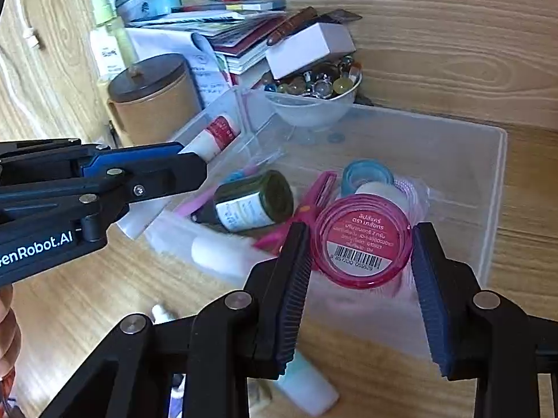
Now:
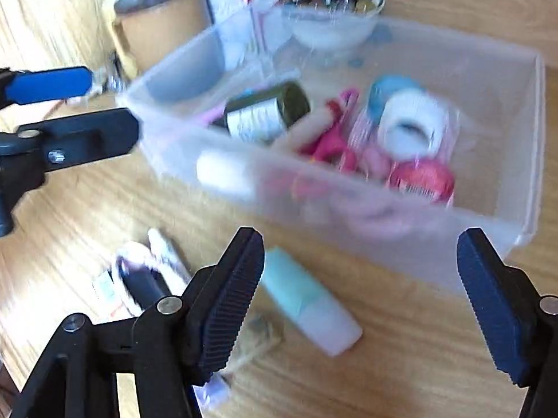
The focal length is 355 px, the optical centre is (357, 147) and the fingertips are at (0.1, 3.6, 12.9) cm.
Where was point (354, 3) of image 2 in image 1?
[332, 82]
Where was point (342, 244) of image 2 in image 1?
[323, 319]
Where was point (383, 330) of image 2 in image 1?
[358, 394]
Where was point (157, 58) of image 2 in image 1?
[151, 138]
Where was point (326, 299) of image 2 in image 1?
[307, 368]
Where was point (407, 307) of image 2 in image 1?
[380, 373]
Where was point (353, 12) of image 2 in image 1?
[330, 93]
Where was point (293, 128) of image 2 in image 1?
[274, 215]
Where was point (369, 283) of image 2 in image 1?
[346, 353]
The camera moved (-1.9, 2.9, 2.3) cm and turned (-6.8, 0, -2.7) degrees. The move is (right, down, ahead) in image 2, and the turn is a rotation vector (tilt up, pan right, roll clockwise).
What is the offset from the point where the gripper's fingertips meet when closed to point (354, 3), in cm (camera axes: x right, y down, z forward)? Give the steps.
In image 1: (332, 82)
Lens distortion: too large to triangulate
Depth: about 32.9 cm
Right of the camera: about -0.3 cm
Down from the camera: about -14.2 cm
Offset = (right, down, depth) - fingertips = (-0.3, -14.2, 32.9) - (0.1, 3.6, 12.9) = (-0.4, -17.8, 20.0) cm
Would closing now pinch that exact spot? no
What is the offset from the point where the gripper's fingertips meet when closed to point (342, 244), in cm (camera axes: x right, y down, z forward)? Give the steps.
In image 1: (323, 319)
Lens distortion: too large to triangulate
Depth: about 19.8 cm
Right of the camera: about -0.8 cm
Down from the camera: about 5.6 cm
Offset = (right, down, depth) - fingertips = (-0.8, 5.6, 19.8) - (0.1, 3.6, 12.9) = (-0.9, 2.0, 6.9) cm
Would closing now pinch that exact spot? no
